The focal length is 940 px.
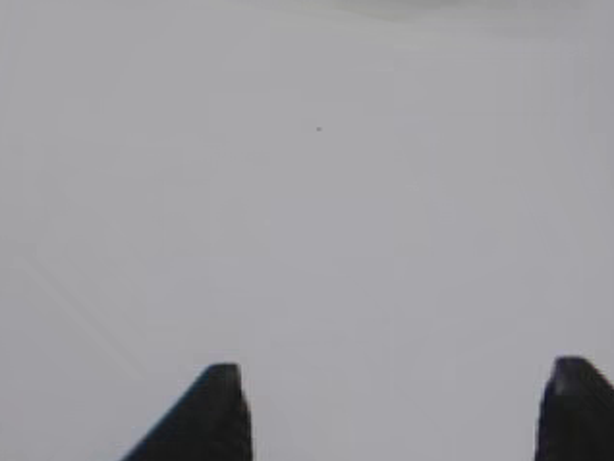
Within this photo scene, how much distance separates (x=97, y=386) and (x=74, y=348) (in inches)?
0.77

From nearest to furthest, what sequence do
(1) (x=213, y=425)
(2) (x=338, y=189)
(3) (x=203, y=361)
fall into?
(1) (x=213, y=425) < (3) (x=203, y=361) < (2) (x=338, y=189)

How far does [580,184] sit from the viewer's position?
41.2 centimetres

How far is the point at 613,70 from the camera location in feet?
1.48

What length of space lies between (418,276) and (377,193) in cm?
4.5

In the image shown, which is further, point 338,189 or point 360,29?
point 360,29

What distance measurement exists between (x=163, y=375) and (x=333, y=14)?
208mm

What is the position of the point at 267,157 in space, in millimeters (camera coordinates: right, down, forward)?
(-18, -33, 426)

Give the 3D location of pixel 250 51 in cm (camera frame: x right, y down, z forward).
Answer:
(-2.8, -8.8, 46.4)

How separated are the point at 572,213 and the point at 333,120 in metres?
0.12

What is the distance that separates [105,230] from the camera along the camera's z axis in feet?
1.34

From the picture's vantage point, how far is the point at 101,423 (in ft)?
1.18

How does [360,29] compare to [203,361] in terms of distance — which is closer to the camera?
[203,361]

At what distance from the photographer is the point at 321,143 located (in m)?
0.43

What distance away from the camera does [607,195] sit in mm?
408

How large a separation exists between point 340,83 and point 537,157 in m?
0.10

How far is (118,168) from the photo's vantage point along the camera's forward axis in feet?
1.40

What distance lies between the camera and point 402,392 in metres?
0.36

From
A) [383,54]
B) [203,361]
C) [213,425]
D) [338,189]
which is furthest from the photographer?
[383,54]

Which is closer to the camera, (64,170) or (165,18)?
(64,170)

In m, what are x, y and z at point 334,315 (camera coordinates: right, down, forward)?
(0.011, 0.034, 0.380)

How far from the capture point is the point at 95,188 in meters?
0.42

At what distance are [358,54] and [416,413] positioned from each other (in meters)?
0.19
